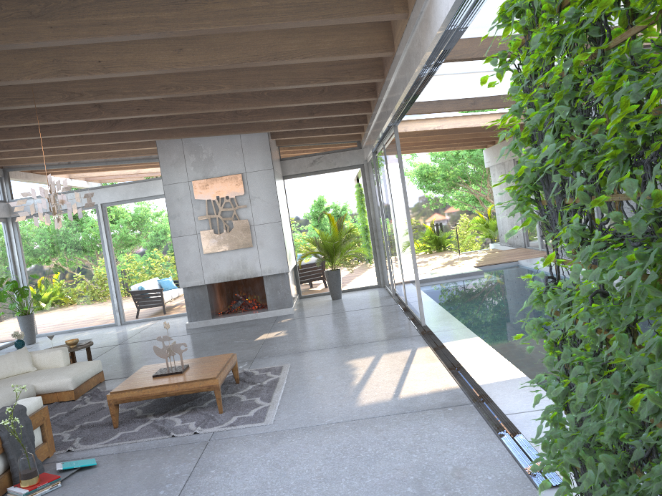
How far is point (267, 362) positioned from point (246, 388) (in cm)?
121

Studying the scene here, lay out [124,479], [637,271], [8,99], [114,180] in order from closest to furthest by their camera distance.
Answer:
[637,271] < [124,479] < [8,99] < [114,180]

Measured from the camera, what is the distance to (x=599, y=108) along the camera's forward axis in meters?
1.89

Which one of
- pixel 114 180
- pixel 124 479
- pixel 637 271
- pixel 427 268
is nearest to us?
pixel 637 271

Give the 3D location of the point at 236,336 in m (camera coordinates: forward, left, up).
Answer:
(10.04, 1.51, -1.41)

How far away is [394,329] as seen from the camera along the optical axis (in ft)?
28.6

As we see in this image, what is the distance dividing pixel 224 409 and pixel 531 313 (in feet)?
15.6

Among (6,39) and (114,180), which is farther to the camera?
(114,180)

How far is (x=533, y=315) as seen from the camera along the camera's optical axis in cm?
862

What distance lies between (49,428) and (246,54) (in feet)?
12.7

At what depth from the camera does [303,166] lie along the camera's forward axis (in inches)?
536

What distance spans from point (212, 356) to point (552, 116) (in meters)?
5.25

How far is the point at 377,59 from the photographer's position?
24.1ft

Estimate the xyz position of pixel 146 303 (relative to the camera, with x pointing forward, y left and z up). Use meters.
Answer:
(13.82, 4.04, -1.21)

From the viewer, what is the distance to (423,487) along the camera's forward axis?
372 centimetres

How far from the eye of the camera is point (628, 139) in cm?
167

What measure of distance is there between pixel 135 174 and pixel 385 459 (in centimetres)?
1094

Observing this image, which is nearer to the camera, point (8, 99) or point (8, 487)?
point (8, 487)

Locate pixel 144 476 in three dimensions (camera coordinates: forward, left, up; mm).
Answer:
(4535, 1344, -1646)

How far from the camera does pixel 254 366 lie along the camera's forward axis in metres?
7.68

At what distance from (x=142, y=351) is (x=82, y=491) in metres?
5.70

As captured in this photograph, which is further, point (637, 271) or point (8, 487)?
point (8, 487)

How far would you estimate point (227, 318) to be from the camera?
11.7 m
